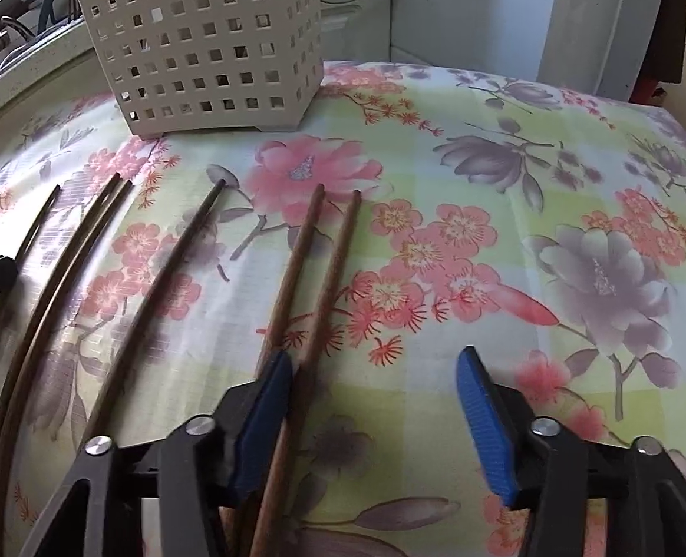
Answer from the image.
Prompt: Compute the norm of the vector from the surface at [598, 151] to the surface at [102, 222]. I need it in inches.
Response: Approximately 13.1 in.

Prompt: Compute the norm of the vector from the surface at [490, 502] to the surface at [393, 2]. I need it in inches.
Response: Approximately 27.6 in.

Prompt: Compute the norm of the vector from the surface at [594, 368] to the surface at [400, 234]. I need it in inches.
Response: Approximately 4.2 in.

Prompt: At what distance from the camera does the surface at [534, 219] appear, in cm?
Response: Looks like 16.5 cm.

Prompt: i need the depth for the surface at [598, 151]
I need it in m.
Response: About 0.199 m.

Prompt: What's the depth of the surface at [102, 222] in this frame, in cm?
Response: Close to 18.7 cm.

